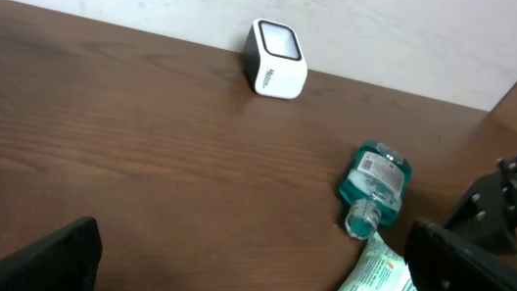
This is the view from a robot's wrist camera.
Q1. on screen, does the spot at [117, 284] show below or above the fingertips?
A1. below

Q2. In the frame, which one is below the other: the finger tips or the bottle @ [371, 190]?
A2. the finger tips

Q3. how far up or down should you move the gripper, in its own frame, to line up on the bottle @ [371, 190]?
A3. down: 151 millimetres

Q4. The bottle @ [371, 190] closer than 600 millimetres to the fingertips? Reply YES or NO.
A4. YES

